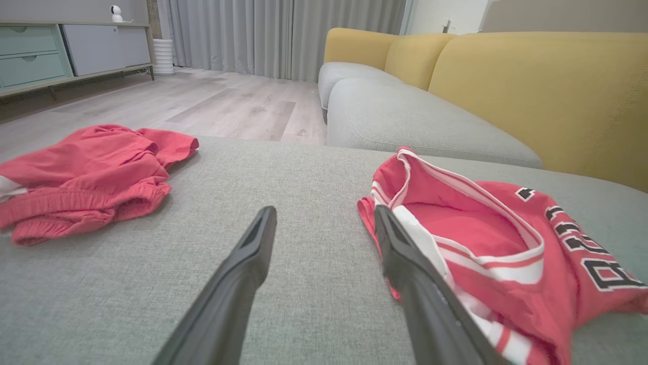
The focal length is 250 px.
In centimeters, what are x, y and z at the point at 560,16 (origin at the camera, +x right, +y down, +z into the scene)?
(104.4, -78.6, 102.3)

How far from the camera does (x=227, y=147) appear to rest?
0.39m

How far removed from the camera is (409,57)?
6.071 feet

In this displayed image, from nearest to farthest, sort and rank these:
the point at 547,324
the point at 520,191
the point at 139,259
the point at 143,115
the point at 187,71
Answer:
1. the point at 547,324
2. the point at 139,259
3. the point at 520,191
4. the point at 143,115
5. the point at 187,71

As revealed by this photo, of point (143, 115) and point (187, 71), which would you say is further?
point (187, 71)

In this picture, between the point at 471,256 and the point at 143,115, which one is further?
the point at 143,115

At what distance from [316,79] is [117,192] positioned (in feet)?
11.64

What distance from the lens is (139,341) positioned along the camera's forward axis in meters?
0.14

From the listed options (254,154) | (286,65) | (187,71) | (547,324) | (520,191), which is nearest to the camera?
(547,324)

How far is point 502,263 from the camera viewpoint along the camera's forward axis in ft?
0.46

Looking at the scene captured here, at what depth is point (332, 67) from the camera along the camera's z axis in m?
2.04

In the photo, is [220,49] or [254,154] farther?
[220,49]

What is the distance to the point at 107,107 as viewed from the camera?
1.59m

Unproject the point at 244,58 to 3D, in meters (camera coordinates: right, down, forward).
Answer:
(-1.073, -1.817, 3.278)

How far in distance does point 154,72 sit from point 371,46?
234.0 centimetres

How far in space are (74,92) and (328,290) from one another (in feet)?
8.76

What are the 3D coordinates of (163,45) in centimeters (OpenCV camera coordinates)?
(-168.9, -155.1, 251.8)

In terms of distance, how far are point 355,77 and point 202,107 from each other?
3.720 feet

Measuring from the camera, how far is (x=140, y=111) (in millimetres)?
1597

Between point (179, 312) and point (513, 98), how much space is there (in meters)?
1.10

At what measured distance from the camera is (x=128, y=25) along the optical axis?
196.3 centimetres

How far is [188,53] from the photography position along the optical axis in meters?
3.24

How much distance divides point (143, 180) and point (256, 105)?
1.99m
